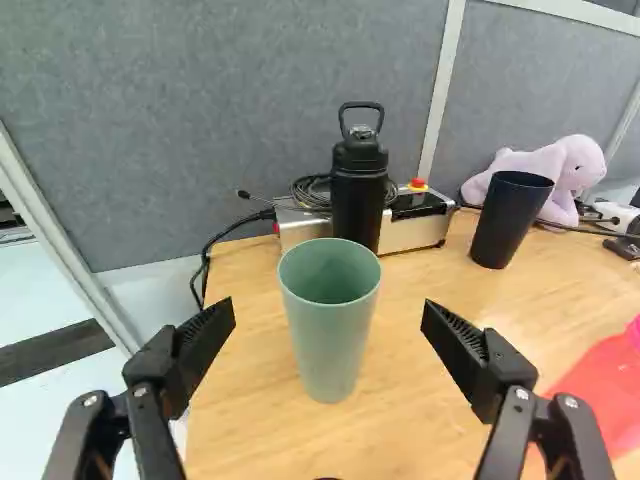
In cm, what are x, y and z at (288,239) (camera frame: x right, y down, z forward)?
(-7.2, -1.8, 42.1)

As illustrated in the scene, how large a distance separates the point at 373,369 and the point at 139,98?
0.578 m

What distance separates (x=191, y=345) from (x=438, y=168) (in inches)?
28.78

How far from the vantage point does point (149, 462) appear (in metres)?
0.077

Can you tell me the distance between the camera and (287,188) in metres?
0.579

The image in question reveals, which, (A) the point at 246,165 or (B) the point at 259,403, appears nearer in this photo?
(B) the point at 259,403

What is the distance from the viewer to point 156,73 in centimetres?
39.9

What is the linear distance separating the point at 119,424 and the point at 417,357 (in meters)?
0.303

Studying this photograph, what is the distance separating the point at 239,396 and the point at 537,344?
1.310 ft

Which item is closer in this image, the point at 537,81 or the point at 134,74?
the point at 134,74

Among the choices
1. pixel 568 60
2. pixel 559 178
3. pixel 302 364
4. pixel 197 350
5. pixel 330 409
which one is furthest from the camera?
pixel 568 60

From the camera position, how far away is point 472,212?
67.1 centimetres

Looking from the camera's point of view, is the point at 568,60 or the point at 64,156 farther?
the point at 568,60

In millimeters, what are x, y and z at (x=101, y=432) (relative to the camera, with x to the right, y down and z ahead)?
(-99, 79, 99)

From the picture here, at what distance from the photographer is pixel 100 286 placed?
1.763 ft

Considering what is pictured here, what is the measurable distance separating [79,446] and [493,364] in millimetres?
168

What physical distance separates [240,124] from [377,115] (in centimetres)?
30.6

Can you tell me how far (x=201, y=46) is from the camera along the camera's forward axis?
15.73 inches

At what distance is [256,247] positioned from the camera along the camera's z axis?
1.735 feet

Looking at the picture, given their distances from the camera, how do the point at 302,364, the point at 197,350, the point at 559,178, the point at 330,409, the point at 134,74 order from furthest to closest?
the point at 559,178 > the point at 134,74 > the point at 330,409 > the point at 302,364 > the point at 197,350

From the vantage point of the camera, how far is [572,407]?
0.093 m

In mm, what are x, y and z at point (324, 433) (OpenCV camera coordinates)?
(-5, 189, 244)

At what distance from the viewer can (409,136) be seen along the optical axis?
60.0cm
